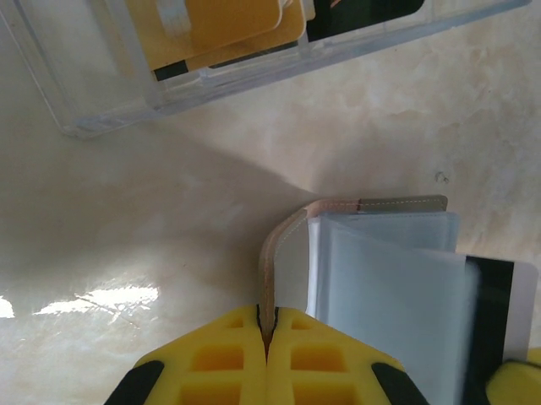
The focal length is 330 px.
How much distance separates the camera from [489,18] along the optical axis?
0.179m

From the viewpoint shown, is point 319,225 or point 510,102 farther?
point 510,102

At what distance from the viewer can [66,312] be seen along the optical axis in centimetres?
10.8

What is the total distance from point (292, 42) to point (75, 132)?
0.069 metres

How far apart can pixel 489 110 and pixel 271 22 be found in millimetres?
192

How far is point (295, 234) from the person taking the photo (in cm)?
13.6

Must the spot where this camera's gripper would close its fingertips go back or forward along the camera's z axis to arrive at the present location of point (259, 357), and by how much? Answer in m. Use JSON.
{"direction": "back", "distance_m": 0.029}

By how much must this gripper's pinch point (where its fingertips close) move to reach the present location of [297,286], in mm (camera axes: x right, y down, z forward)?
(12, -1, 42)

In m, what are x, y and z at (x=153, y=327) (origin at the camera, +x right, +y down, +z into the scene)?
(-0.042, 0.046, 0.124)

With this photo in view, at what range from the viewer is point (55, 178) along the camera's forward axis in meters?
0.097

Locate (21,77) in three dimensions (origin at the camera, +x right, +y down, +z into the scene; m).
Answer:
(-0.065, -0.034, 0.088)

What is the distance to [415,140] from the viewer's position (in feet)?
0.564

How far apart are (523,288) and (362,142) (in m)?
0.084

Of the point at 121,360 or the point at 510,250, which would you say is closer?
the point at 121,360

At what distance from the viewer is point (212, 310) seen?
0.136m

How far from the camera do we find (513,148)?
0.224 m

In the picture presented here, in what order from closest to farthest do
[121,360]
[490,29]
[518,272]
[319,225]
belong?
[518,272]
[121,360]
[319,225]
[490,29]

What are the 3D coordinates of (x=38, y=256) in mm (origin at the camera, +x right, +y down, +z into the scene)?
(-69, 15, 100)

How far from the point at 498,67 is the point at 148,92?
0.201m

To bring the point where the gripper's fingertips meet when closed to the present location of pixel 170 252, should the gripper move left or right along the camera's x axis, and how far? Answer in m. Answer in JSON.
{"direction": "left", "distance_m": 0.035}

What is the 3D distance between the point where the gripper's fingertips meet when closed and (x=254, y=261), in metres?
0.048

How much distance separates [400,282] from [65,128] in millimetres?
121

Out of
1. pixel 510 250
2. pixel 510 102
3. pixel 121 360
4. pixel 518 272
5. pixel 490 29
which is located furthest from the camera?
pixel 510 250

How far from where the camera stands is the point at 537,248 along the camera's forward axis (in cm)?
28.3

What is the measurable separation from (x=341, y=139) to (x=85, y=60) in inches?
3.98

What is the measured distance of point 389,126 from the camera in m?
0.160

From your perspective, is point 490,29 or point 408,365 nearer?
point 408,365
